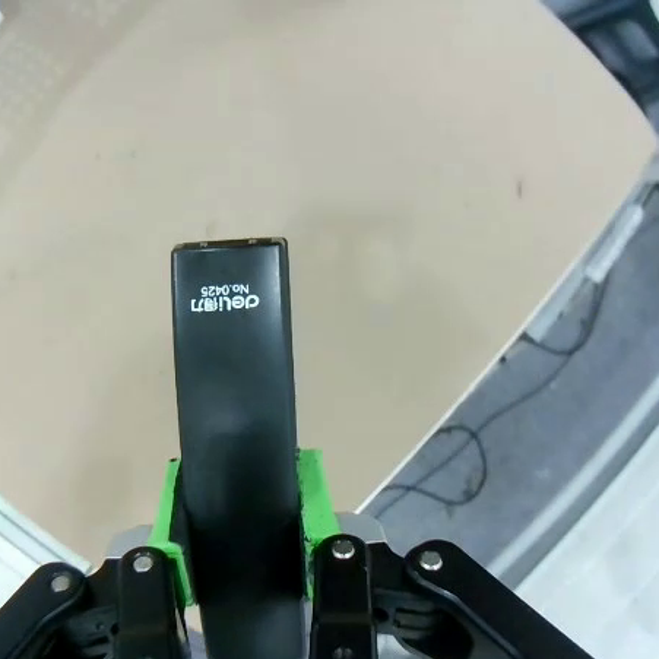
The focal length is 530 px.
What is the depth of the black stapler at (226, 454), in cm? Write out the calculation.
Physical span ≈ 2.9 cm
Endpoints: (181, 457), (297, 451)
Span in the image = √((297 - 181)² + (457 - 451)²) = 116 px
Distance = focal length × physical span / span in the image = 530 × 2.9 / 116 = 13.2 cm
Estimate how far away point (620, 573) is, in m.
1.167
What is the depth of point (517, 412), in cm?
137.7
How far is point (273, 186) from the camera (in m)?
0.350
